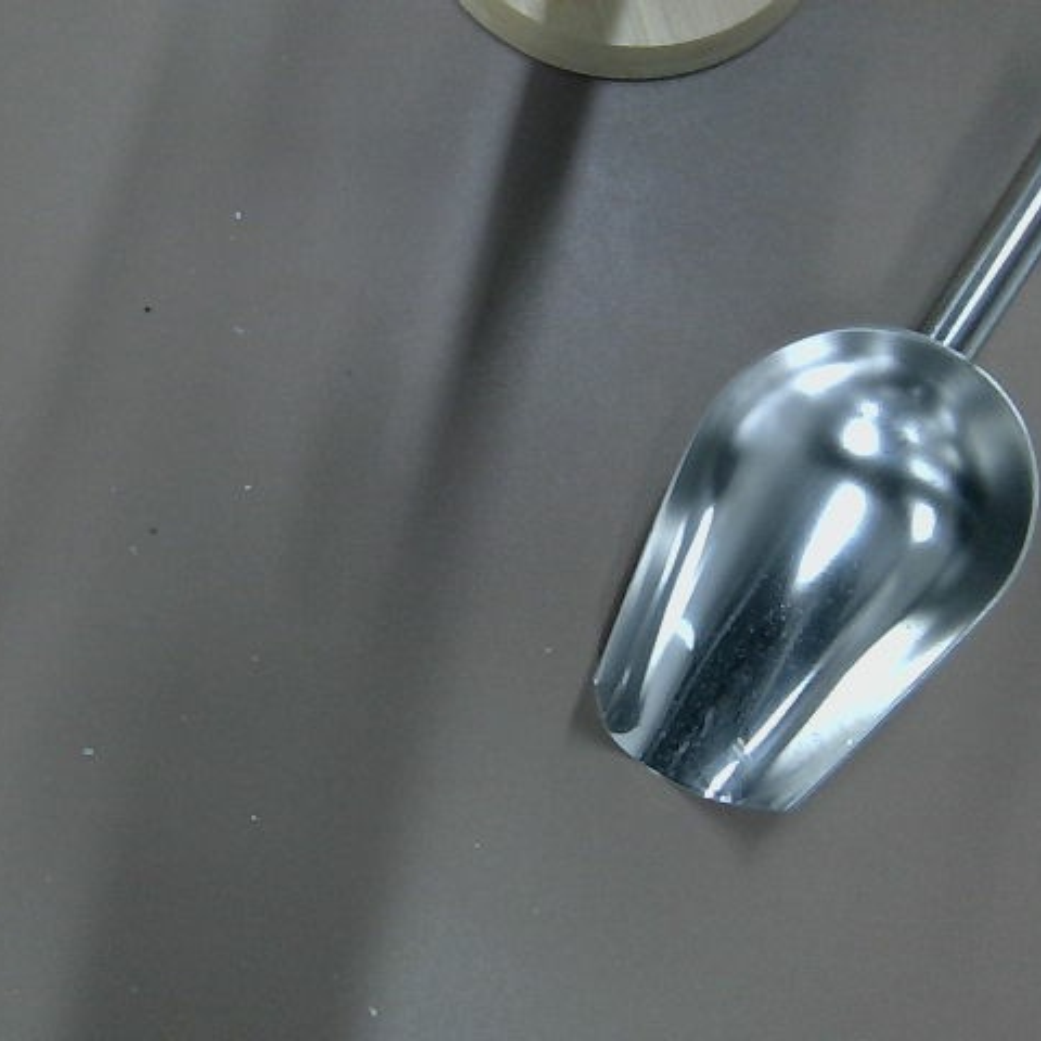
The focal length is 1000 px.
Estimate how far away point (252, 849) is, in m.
0.310
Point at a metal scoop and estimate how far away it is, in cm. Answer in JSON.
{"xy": [844, 521], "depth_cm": 29.5}
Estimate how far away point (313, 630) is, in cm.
31.8
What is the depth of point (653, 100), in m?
0.340
